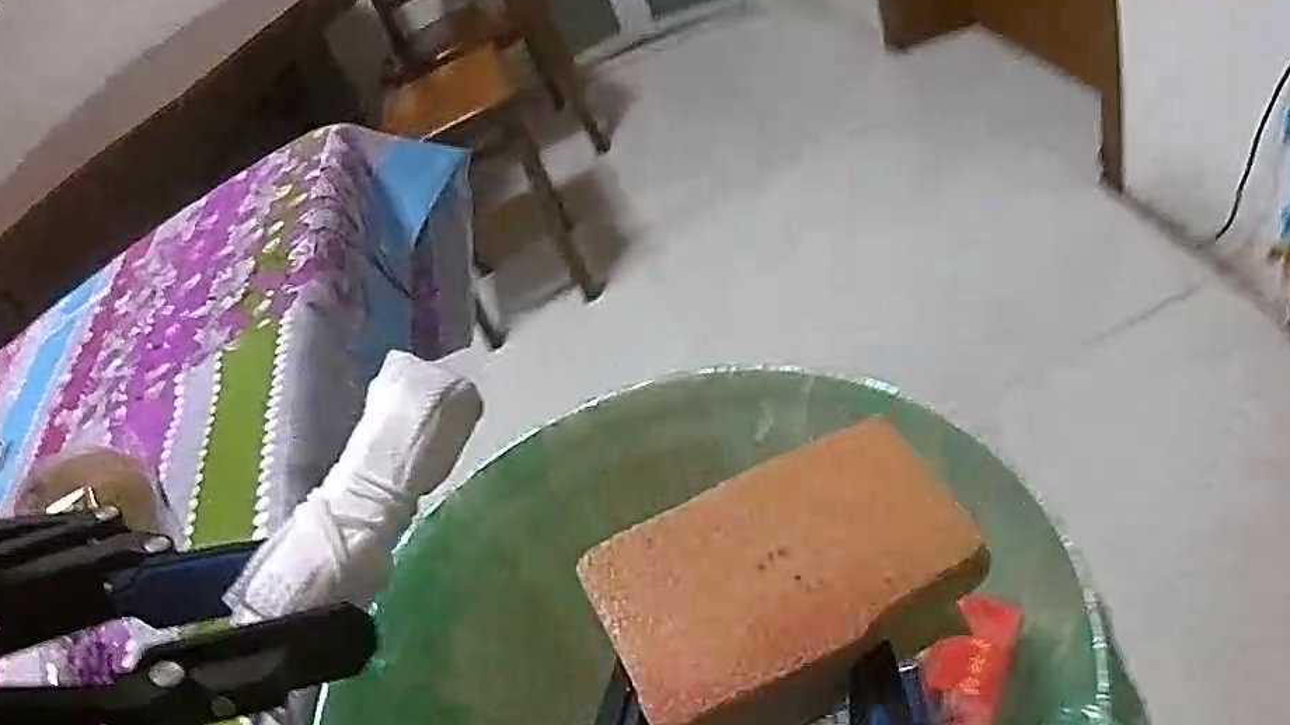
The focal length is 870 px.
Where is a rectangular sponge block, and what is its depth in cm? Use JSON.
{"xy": [743, 603], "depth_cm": 10.3}
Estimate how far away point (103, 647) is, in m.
0.283
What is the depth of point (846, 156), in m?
1.739
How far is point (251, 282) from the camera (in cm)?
46.9
